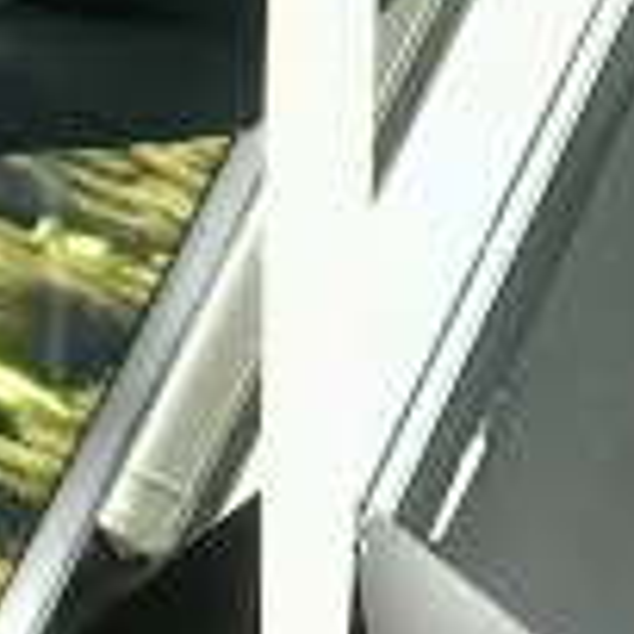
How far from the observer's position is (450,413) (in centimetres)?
38.9

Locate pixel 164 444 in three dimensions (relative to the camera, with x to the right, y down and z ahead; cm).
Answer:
(-3.9, 3.3, 38.2)

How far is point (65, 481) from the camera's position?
37.8 cm

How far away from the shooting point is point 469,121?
0.404 m

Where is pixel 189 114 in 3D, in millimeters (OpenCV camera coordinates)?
(-31, -49, 361)

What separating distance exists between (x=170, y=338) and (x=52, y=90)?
7.2cm

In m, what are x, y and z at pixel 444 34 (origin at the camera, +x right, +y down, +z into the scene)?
(0.034, -0.077, 0.404)

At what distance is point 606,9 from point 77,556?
204 millimetres

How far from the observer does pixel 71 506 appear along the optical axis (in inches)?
14.84

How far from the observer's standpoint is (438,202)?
401 millimetres

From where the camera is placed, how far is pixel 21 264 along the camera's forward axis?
1.224 ft

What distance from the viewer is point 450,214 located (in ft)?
1.317

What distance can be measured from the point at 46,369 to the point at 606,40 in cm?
17.6

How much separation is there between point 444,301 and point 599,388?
0.152 ft

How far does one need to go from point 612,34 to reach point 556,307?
7.9 centimetres

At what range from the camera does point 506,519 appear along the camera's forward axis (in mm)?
384

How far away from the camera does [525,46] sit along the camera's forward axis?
16.08 inches
